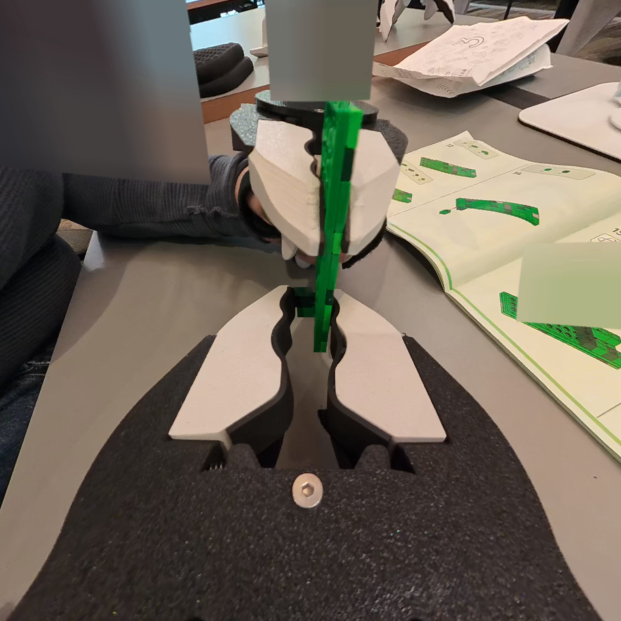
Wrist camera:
From this vantage point, how far off is point <576, 32>? (Unit: m) No need to be exact.
1.56

Judging from the image, how far is point <576, 32> from point <386, 100>? (Unit: m) No need to be exact.
2.28

Hey, which is nearer the camera, point <286, 453> or point <386, 100>?
point <286, 453>

Depth to point <28, 485>, please. (Unit: m) No need to be exact.
0.15

From where this photo was taken, how far away is point <420, 30>? (Unit: m) No need to be exact.
0.54

Need the closer of point <522, 86> and point <428, 198> to the camera.
point <428, 198>

Distance, point <522, 86> to point <428, 198>? (Unit: m) No need to be exact.
0.32

Estimate, in the real 3D scene, the distance from point <286, 453> to point <420, 30>. (Unit: m) No need to be exact.
0.80

